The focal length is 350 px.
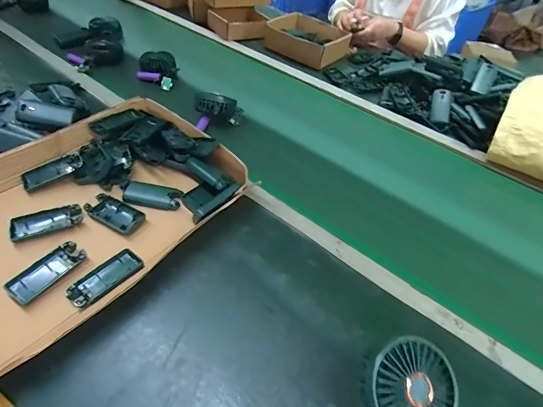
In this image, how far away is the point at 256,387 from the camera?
1.300 feet

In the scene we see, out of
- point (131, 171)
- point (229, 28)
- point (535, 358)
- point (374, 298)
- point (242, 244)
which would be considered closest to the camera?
point (374, 298)

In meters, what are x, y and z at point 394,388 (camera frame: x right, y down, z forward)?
(0.110, 0.166, 0.310)

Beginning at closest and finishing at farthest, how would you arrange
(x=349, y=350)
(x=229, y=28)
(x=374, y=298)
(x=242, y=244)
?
(x=349, y=350), (x=374, y=298), (x=242, y=244), (x=229, y=28)

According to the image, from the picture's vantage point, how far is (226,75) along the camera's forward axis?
1.064m

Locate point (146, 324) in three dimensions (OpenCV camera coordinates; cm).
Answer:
(-16.0, 15.4, 44.1)

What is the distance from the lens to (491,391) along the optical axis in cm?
40.6

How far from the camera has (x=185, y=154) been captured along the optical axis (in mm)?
592

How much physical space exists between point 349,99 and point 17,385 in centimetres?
82.2

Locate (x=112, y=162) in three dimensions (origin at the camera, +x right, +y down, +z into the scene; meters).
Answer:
(-0.265, -0.068, 0.577)

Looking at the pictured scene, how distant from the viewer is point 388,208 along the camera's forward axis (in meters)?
0.899

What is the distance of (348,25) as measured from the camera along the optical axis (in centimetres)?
111.3

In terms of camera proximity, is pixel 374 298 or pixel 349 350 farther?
pixel 374 298

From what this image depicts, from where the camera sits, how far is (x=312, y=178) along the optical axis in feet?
2.795

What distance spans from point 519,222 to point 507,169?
15.6 centimetres

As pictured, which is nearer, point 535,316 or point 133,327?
point 133,327

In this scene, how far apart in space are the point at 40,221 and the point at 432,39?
122.8 centimetres

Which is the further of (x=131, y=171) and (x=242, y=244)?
(x=131, y=171)

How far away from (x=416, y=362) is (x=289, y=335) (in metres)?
0.163

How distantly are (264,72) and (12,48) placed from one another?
657 millimetres

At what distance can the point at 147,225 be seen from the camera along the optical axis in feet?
1.743

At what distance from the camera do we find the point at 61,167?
593 mm

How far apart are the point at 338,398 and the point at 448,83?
2.542 feet
